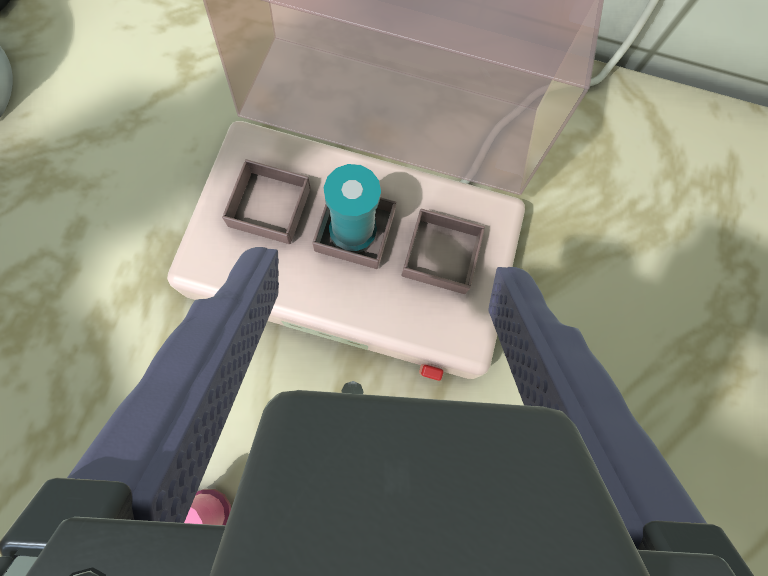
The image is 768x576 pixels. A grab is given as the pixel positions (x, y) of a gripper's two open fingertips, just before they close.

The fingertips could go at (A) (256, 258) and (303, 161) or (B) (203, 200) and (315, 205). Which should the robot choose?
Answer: A

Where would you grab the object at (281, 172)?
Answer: [[247, 261], [294, 154]]

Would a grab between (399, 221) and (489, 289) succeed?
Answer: No

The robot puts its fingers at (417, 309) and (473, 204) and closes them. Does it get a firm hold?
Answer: Yes

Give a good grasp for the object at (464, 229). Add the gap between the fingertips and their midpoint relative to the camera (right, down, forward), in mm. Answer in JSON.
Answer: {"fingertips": [[434, 197], [452, 314]], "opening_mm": 82, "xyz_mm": [39, -22, 334]}

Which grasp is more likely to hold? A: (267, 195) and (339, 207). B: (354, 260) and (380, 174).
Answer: B

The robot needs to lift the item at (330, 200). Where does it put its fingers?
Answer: [[309, 213], [396, 212]]

